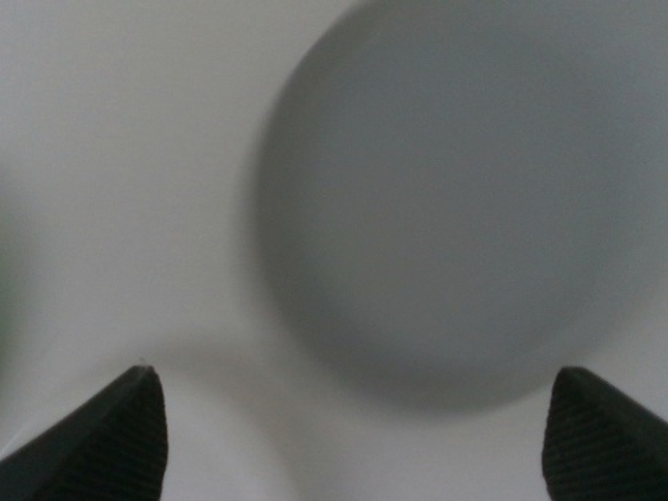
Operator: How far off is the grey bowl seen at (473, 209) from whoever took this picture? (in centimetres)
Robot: 27.1
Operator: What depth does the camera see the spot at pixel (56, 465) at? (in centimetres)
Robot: 8.0
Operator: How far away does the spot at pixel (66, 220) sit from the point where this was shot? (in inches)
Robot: 13.0
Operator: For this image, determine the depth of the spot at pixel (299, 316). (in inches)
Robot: 11.3
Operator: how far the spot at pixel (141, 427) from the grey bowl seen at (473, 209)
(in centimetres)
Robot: 19.6
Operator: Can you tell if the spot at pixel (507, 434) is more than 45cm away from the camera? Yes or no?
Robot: No
